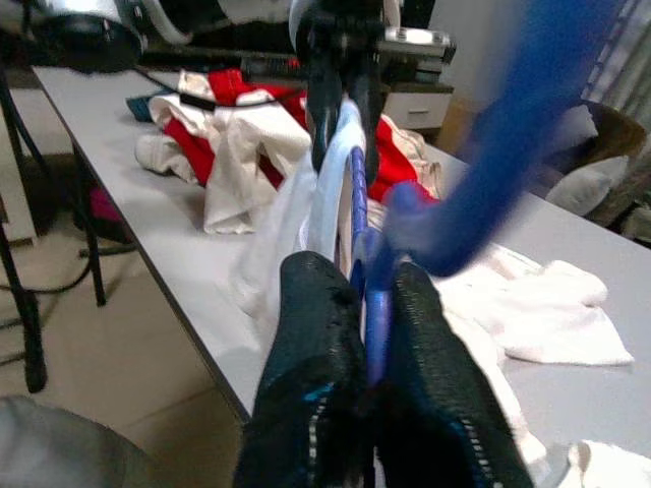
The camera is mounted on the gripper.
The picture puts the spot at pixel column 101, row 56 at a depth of 29 cm.
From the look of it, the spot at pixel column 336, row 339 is 6 cm from the camera.
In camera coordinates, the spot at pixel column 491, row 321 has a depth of 38 cm.
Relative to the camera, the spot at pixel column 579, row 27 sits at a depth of 7 cm.
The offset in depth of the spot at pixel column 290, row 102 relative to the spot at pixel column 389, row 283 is 45 cm.
